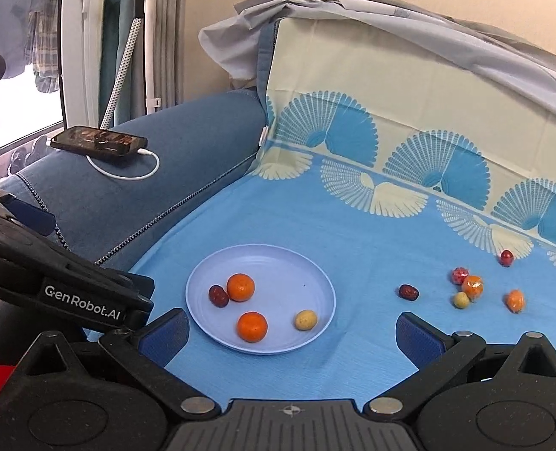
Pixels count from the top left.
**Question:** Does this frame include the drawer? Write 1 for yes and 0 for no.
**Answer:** 0

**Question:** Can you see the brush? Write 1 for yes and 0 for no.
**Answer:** 0

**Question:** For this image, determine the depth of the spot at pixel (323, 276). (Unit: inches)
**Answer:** 17.7

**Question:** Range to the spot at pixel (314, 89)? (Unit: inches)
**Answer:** 29.2

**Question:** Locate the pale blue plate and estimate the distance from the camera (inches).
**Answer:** (278, 254), 19.3 in

